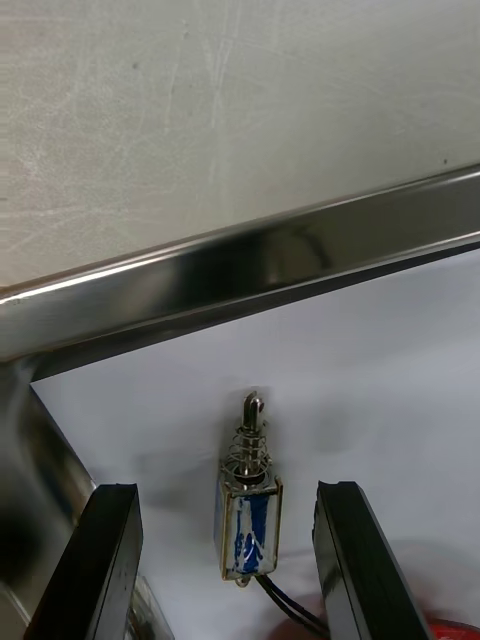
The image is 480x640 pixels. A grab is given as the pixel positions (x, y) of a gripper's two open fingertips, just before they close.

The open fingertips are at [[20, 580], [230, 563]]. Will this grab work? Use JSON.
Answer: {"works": false, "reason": "slips"}

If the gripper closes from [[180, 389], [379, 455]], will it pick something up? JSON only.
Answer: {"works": false, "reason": "slips"}

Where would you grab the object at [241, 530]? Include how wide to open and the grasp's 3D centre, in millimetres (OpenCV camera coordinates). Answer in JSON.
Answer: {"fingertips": [[177, 478], [316, 472]], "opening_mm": 39, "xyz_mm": [5, 47, 111]}

